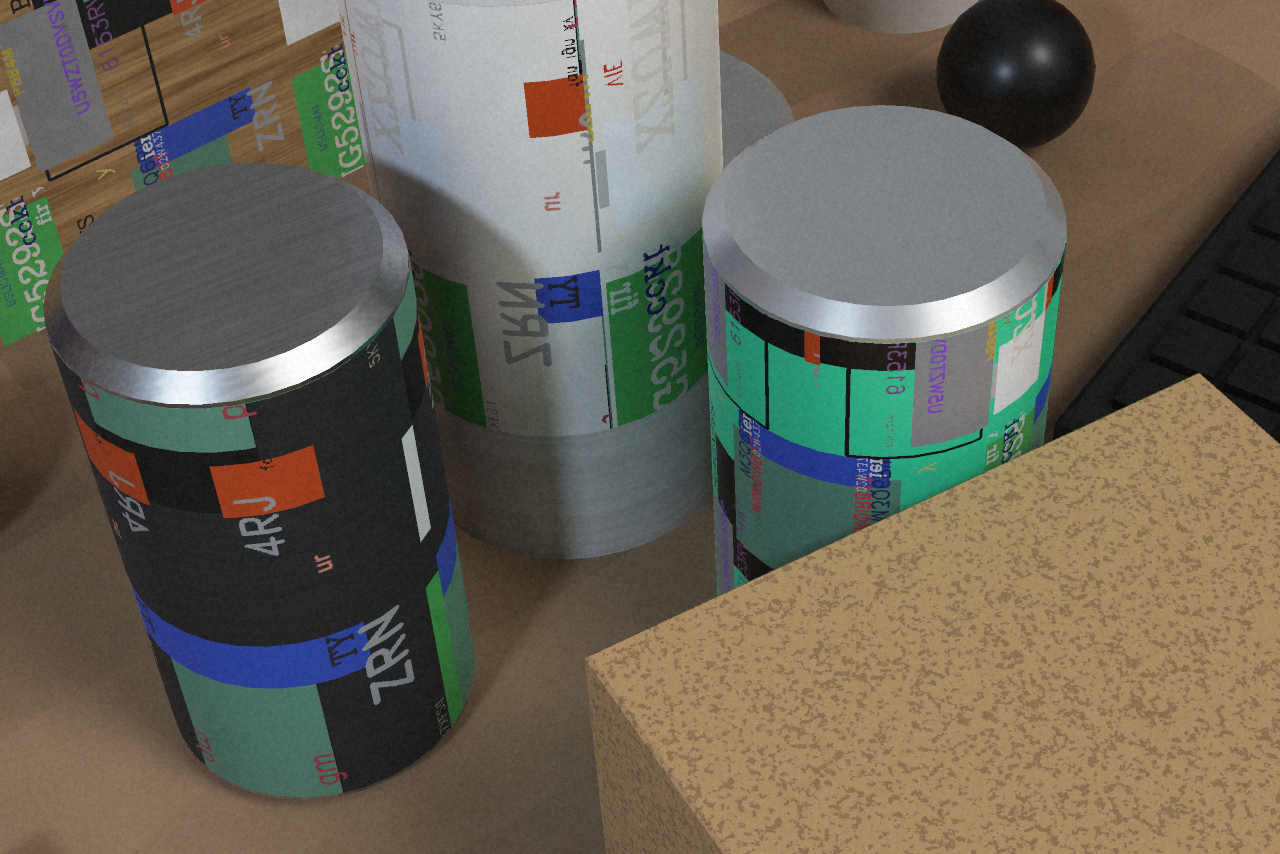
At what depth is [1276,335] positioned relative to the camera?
1.668 ft

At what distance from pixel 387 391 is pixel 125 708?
0.418 feet

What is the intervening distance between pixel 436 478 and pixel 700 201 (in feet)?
0.269

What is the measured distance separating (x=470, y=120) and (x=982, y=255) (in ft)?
0.335

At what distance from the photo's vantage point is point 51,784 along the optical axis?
454mm

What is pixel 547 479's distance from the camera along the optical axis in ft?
1.554

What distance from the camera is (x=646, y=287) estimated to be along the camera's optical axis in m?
0.442

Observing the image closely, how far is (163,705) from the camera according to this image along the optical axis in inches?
18.40

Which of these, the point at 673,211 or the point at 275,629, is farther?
the point at 673,211

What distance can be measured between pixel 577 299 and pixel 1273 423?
167mm

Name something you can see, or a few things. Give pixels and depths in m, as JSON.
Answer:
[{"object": "can", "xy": [871, 323], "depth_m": 0.366}]

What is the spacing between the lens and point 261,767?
436 mm

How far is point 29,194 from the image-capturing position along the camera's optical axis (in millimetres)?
932

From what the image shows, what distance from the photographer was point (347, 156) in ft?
3.414

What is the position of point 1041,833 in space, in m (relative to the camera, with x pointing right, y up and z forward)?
(0.062, -0.063, 0.328)

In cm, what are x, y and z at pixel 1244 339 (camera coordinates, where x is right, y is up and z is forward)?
(14.5, 2.1, 51.2)

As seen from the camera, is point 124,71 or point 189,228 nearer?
point 189,228

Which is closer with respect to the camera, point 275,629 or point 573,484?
point 275,629
